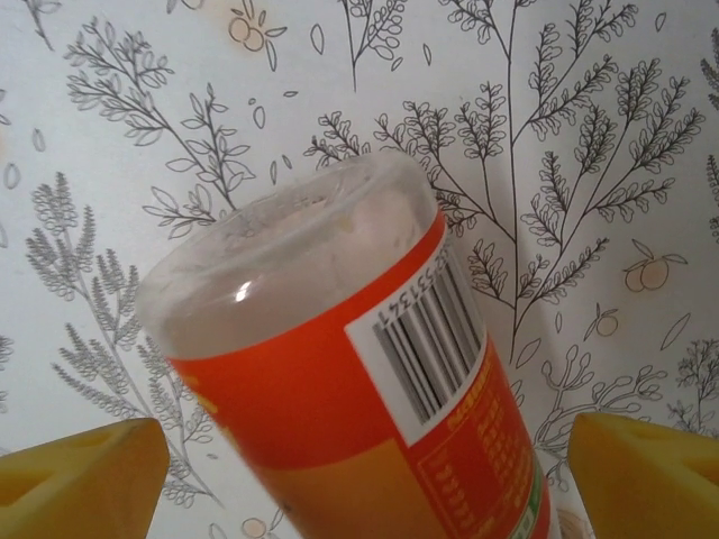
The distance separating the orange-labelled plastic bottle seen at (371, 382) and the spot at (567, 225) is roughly 0.09 m.
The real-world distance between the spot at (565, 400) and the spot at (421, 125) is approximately 0.10 m.
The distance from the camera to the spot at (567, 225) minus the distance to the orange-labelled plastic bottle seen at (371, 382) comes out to 0.06 m.
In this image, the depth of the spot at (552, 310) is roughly 0.13 m.
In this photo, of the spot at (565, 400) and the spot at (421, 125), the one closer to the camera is the spot at (421, 125).
